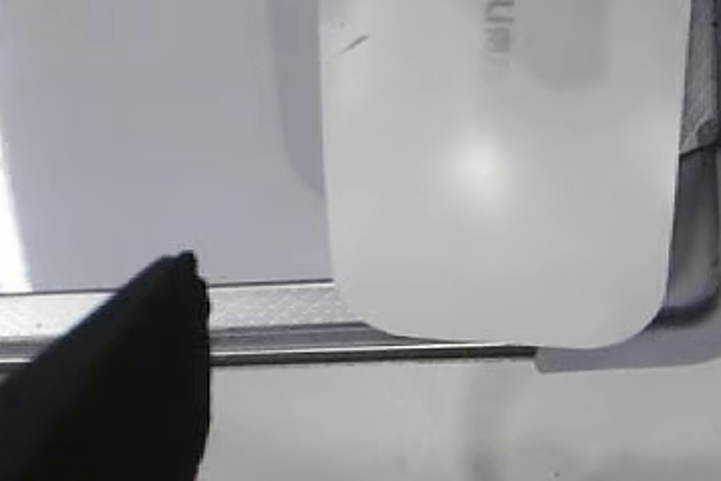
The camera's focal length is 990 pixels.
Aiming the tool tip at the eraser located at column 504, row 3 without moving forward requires 0.006 meters right and 0.020 meters up.
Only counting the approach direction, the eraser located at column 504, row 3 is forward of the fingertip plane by 0.060 meters.
